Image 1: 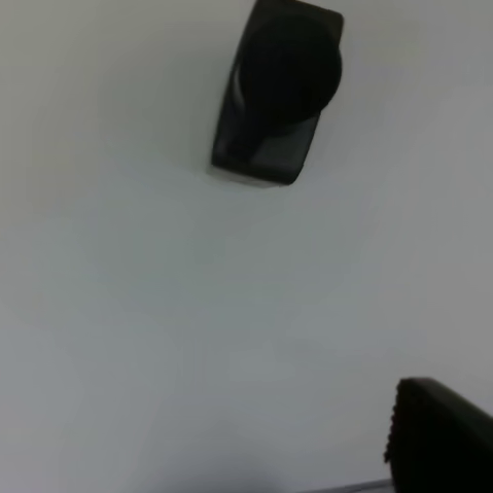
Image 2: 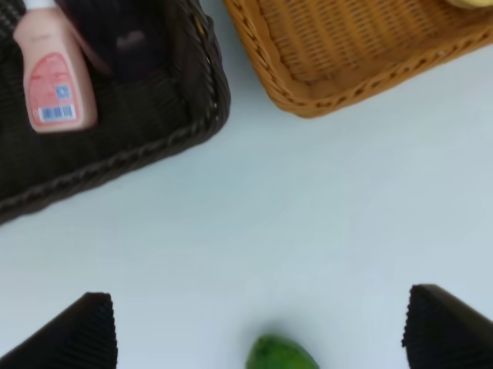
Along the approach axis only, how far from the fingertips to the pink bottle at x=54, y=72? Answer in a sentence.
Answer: Projected onto the approach axis, the distance from the fingertips to the pink bottle at x=54, y=72 comes to 0.264 metres.
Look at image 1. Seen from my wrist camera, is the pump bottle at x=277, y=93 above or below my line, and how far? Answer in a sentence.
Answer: Measured in the wrist cam image, the pump bottle at x=277, y=93's vertical distance from the end effector's aim line is 0.044 metres up.
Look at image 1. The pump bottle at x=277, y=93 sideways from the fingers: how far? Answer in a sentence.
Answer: The left/right displacement of the pump bottle at x=277, y=93 relative to the tool tip is 0.032 metres to the right.
